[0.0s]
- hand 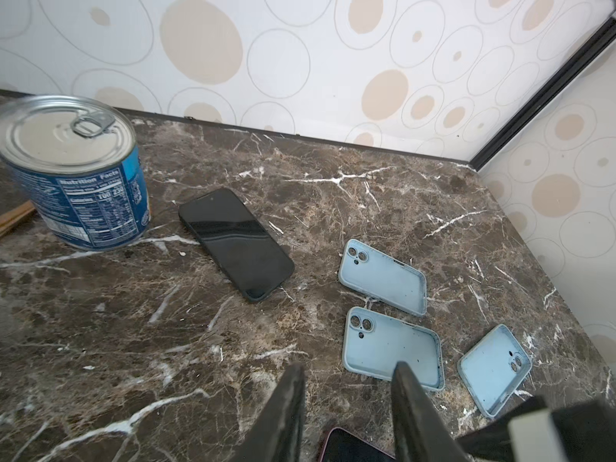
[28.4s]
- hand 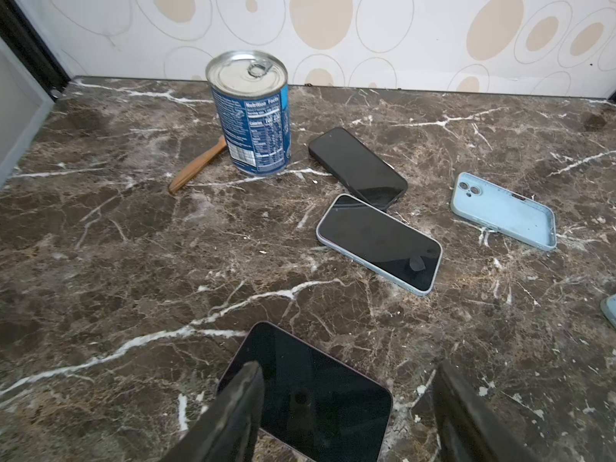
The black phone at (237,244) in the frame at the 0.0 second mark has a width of 3 inches.
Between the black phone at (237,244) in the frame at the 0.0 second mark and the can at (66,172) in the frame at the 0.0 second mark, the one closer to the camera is the can.
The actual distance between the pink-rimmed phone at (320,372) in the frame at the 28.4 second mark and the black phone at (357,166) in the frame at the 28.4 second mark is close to 10 inches.
